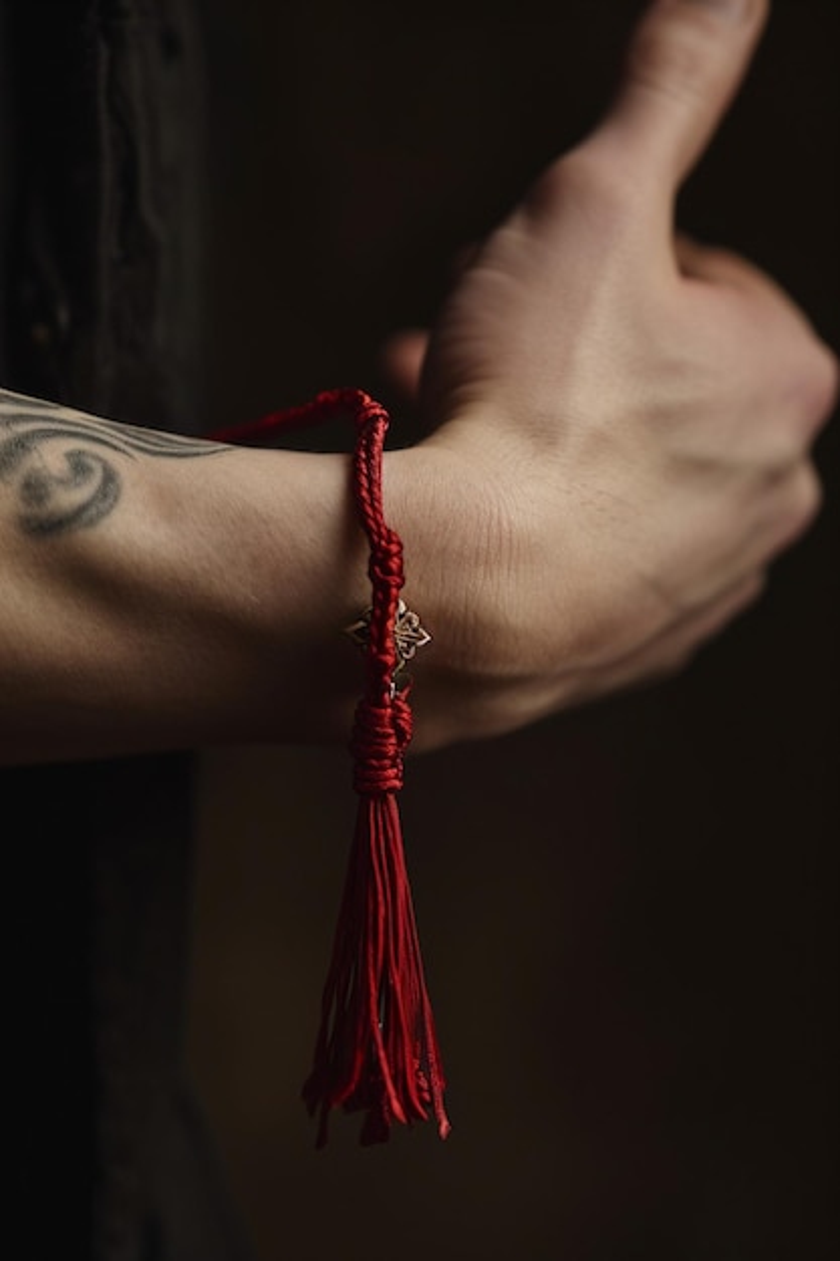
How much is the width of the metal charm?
0.6 inches
